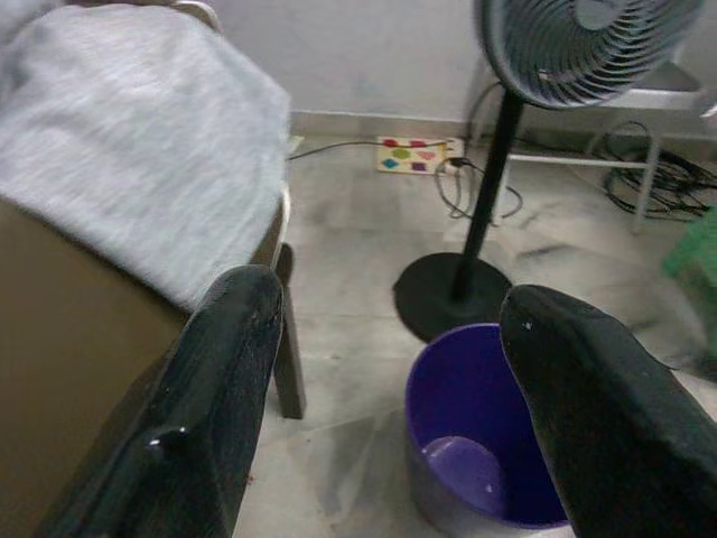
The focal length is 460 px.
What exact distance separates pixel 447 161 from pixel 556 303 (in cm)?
139.2

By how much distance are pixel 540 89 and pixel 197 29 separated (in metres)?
0.455

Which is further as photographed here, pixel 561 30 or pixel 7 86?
pixel 561 30

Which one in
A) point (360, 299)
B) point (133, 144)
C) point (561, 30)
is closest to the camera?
point (133, 144)

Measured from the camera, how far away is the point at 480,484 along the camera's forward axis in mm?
795

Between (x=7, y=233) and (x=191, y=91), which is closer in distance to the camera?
(x=7, y=233)

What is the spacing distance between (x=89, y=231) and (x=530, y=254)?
1.141m

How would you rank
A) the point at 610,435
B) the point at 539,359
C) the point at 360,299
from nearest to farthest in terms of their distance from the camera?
1. the point at 610,435
2. the point at 539,359
3. the point at 360,299

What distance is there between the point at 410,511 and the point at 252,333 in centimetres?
81.3

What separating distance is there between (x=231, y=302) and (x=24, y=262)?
6.07 inches

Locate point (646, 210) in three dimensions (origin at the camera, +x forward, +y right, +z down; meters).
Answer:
(1.347, 0.846, -0.180)

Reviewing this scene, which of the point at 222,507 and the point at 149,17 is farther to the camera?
the point at 149,17

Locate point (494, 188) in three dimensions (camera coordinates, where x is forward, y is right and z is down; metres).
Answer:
(0.830, 0.240, -0.149)

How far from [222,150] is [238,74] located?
0.076 meters

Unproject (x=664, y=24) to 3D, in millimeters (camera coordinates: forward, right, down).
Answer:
(544, 363, -297)

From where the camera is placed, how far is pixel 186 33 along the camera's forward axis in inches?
10.81

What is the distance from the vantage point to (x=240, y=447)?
0.236ft

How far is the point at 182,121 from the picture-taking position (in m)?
0.246

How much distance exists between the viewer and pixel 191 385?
60mm

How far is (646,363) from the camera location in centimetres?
6.6

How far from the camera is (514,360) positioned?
9.7 cm

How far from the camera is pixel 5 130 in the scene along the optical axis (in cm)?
19.0

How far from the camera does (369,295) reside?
3.462 ft
